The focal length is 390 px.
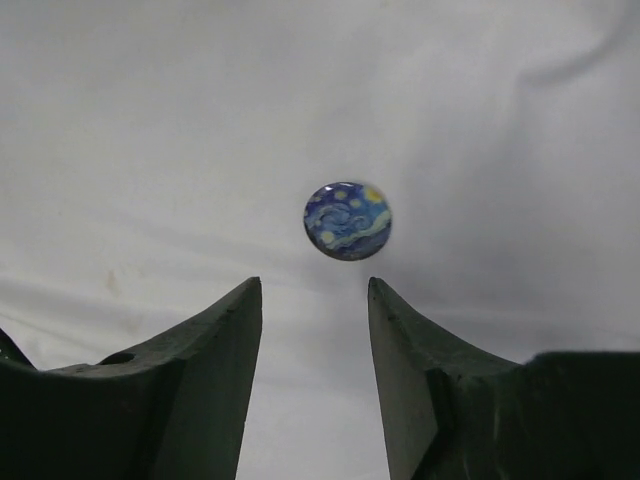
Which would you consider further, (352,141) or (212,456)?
(352,141)

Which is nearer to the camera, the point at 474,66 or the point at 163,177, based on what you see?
the point at 474,66

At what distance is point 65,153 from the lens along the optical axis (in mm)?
215

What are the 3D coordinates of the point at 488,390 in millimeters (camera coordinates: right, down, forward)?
(18, 17, 43)

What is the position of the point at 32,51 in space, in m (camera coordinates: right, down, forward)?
(-0.148, -0.093, 0.195)

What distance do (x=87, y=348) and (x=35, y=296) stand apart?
48 millimetres

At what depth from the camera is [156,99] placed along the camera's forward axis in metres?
0.193

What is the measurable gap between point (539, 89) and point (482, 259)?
8.0 cm

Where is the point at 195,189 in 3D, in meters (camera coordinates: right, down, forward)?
(-0.070, -0.026, 0.208)

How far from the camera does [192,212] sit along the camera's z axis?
214 mm

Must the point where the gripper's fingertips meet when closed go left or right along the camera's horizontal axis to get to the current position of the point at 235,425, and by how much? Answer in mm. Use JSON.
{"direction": "left", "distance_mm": 20}

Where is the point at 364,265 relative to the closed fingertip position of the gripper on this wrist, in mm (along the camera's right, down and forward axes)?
(24, -4, 58)

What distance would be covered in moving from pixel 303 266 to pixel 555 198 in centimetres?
12.6

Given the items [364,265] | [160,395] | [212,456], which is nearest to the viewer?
[160,395]

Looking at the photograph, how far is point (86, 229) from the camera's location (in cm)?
23.2

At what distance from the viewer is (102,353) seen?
0.268m

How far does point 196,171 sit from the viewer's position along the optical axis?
204 mm

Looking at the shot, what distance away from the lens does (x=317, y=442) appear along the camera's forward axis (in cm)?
26.6

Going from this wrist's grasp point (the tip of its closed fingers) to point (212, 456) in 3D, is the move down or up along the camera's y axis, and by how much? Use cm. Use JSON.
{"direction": "down", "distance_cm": 3.0}

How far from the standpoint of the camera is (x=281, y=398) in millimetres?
256

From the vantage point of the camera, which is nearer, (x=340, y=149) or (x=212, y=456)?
(x=212, y=456)

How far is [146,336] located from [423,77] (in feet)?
0.735

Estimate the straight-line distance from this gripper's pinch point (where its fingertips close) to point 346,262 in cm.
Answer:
6.1

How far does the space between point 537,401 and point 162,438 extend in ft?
0.184

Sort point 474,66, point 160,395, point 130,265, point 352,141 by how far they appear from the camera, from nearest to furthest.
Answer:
point 160,395
point 474,66
point 352,141
point 130,265

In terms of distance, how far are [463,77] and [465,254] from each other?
8.2cm

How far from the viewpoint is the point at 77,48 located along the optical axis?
0.190 metres
